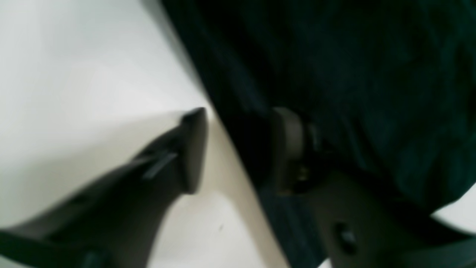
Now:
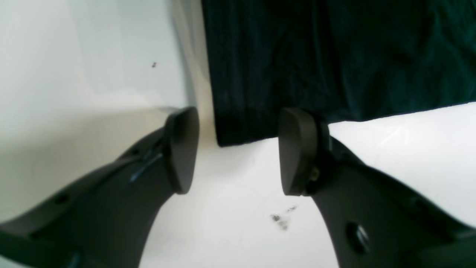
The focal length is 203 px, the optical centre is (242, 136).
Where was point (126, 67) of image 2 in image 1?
[200, 251]
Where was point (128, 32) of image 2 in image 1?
[192, 224]
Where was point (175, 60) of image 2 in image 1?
[236, 233]
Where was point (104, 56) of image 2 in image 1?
[181, 248]
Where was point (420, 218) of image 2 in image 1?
on the gripper
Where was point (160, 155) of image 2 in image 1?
on the gripper
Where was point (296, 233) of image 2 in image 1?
out of view
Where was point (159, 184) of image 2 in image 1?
on the gripper
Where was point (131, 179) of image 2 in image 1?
on the gripper
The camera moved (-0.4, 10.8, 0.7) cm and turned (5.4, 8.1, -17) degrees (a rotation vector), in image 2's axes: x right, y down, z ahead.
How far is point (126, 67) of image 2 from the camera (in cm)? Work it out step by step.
Same point in image 1: (200, 251)
Lens distortion: small
Corrected for the turn = (200, 251) rotated by (-5.4, -8.1, 17) degrees = (127, 261)
Disparity in y = 261 - 67 = 194 px
Pixels from centre = 261 - 136 = 125 px
Depth = (focal length * move down - pixels from centre * move ahead) / disparity = (203 * 10.8 - 125 * 0.7) / 194 = (2192.4 - 87.5) / 194 = 2104.9 / 194 = 10.8 cm
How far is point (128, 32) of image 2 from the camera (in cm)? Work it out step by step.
Same point in image 1: (192, 224)
Lens distortion: small
Corrected for the turn = (192, 224) rotated by (-5.4, -8.1, 17) degrees = (128, 228)
Disparity in y = 228 - 32 = 196 px
Pixels from centre = 228 - 136 = 92 px
Depth = (focal length * move down - pixels from centre * move ahead) / disparity = (203 * 10.8 - 92 * 0.7) / 196 = (2192.4 - 64.4) / 196 = 2128 / 196 = 10.9 cm
